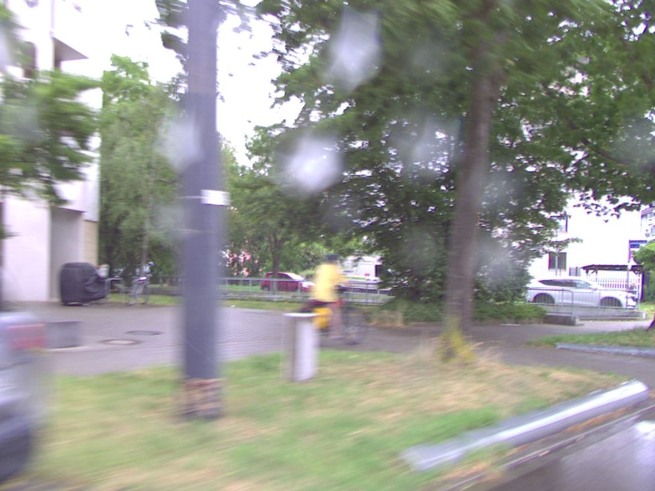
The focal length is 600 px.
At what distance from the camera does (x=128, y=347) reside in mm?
9472

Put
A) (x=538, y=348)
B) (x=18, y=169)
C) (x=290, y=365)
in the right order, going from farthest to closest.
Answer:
(x=538, y=348) > (x=18, y=169) > (x=290, y=365)

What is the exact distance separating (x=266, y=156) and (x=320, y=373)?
423 inches

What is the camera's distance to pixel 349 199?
17.8 meters

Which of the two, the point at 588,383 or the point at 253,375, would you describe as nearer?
the point at 253,375

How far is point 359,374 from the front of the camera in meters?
7.30

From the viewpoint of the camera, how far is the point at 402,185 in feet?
58.6

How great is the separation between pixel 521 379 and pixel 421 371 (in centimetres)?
115

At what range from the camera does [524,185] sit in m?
17.9

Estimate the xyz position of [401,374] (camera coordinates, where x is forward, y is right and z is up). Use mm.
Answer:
(7409, 861, -1494)

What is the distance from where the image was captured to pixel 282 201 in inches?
702

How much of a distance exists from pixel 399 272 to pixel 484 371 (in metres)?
11.8

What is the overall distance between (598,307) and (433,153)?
15.9m

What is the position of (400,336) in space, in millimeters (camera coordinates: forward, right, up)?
(13537, 1546, -1933)

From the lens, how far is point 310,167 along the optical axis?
19520 millimetres

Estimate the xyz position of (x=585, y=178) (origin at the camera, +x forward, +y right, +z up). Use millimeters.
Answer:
(15917, 6103, 1510)

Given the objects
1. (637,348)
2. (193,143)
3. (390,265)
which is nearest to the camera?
(193,143)

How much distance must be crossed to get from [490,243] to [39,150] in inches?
577

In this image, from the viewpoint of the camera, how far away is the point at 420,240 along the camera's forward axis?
58.9 feet

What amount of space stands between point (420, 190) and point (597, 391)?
914cm

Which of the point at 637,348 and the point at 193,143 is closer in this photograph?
the point at 193,143

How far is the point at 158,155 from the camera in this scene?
21.2 metres

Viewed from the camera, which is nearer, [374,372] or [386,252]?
[374,372]
